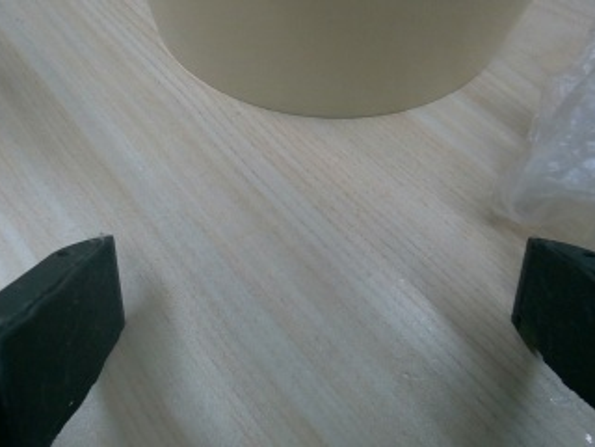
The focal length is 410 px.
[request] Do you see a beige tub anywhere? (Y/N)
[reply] Y
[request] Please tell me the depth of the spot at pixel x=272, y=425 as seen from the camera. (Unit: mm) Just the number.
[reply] 87
